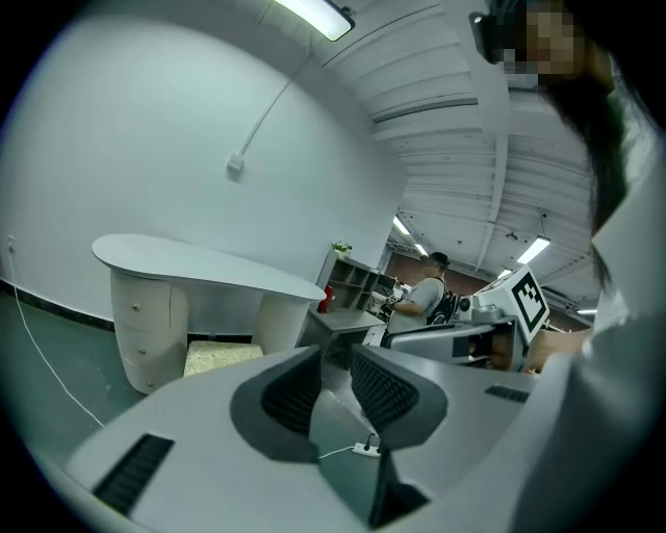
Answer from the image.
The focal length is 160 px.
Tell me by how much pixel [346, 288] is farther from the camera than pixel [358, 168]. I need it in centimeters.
37 cm
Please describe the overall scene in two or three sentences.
The photo shows an indoor room with pale walls, a green floor and a white ceiling with bright light fixtures, seen through a wide-angle lens. A white desk with a curved top stands against the wall on the left, with further furniture beyond it. One person is close to the camera on the right, another stands in the background, and a dark two-jawed gripper is in the foreground.
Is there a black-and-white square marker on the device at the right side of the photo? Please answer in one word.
Yes
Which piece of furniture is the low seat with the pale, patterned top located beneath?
The low seat is beneath the white desk with the curved top.
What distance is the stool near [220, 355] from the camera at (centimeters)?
54 cm
